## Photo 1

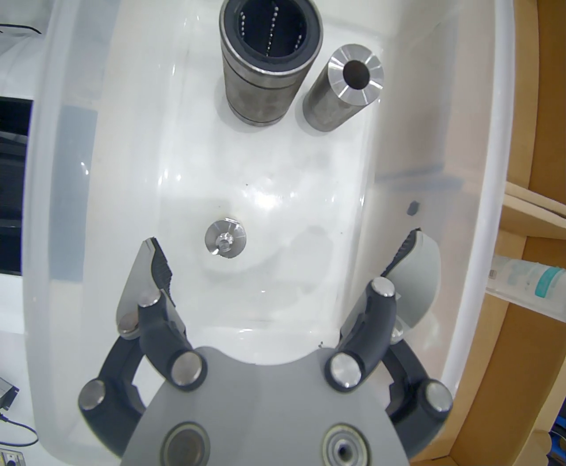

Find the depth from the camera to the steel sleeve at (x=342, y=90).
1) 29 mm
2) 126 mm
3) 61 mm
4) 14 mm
2

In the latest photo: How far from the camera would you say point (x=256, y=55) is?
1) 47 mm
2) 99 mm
2

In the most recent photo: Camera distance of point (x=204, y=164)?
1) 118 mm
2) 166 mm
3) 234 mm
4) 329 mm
2

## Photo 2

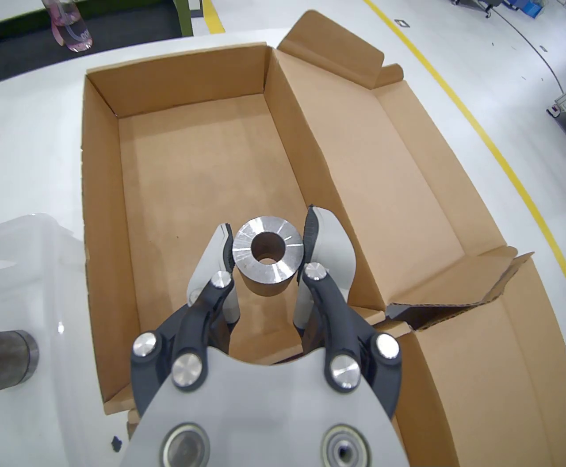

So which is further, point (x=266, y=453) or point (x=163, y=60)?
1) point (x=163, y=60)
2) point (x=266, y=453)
1

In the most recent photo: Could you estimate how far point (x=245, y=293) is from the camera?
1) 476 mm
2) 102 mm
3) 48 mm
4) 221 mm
4

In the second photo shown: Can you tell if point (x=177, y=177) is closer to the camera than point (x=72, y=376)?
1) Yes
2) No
2

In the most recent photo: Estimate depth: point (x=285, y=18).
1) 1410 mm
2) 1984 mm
1

